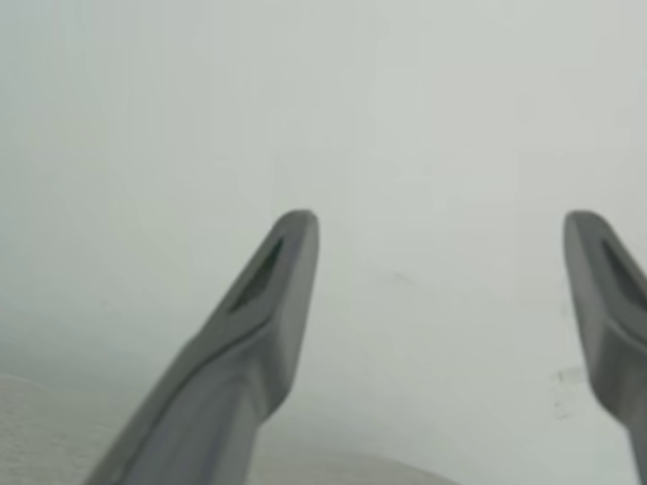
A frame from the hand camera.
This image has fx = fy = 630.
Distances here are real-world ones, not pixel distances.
dist the point at <519, 403> to the point at <74, 334>	40.5cm
dist the point at <228, 29> to the point at <460, 305>	30.0cm
dist the point at <284, 332> to the point at <469, 371>	52.3cm
the point at <460, 305> observed depth	55.2cm
